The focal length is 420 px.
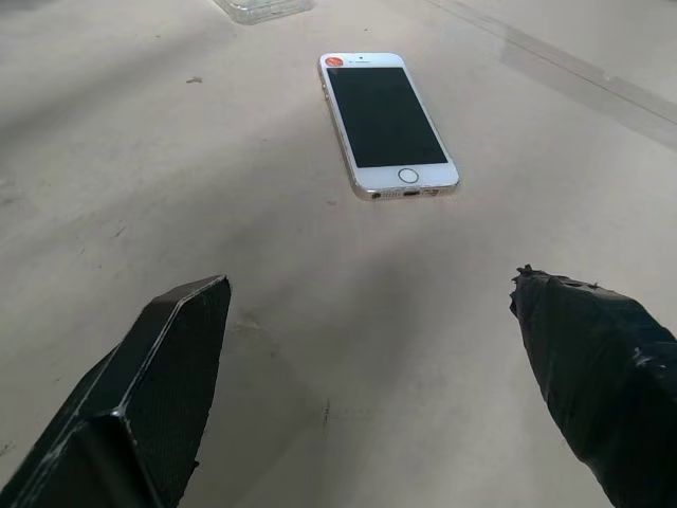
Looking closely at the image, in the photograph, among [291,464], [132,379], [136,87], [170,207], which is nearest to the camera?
[132,379]

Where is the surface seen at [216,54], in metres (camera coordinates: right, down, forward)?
(-0.074, -0.127, 0.263)

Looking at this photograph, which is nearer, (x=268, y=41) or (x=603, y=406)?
(x=603, y=406)

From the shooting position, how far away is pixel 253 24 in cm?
28.5

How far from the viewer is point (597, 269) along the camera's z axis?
18.6cm

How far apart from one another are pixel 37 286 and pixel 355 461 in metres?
0.135

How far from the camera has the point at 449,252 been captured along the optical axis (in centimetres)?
19.0

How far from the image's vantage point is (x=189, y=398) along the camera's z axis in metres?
0.075

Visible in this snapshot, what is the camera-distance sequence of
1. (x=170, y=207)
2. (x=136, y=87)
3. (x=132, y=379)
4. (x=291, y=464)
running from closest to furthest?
(x=132, y=379) < (x=291, y=464) < (x=170, y=207) < (x=136, y=87)

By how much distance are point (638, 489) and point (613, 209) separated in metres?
0.185

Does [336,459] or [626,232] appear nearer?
[336,459]

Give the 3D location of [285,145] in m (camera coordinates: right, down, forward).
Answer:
(-0.025, -0.057, 0.220)

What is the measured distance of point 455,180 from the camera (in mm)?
211

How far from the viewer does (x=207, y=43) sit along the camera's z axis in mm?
268

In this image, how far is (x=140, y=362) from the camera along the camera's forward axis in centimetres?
6.3

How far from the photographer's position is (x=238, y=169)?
20.5 centimetres

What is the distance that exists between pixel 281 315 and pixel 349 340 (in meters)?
0.027

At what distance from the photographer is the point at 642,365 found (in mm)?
61

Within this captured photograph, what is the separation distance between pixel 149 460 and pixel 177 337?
19 millimetres

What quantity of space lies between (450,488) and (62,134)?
0.764 ft

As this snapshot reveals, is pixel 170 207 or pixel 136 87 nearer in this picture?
pixel 170 207

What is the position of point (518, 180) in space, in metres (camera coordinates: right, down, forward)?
(0.097, -0.038, 0.217)

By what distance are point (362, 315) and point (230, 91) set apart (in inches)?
6.30
